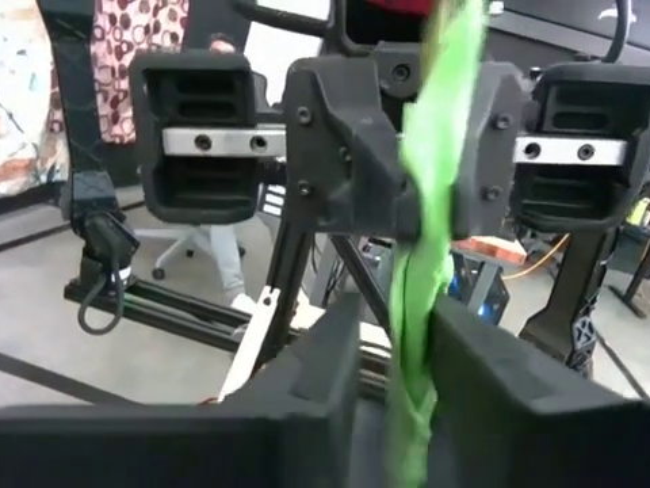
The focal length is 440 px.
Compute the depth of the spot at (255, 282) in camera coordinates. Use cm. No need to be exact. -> 245 centimetres.
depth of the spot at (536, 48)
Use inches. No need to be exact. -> 147 inches.
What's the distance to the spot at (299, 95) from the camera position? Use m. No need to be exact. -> 0.14 metres.
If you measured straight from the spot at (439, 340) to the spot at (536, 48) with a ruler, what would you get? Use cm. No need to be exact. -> 446 centimetres.
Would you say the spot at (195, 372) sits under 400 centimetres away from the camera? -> Yes.
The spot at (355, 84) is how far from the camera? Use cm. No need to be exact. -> 14 centimetres.
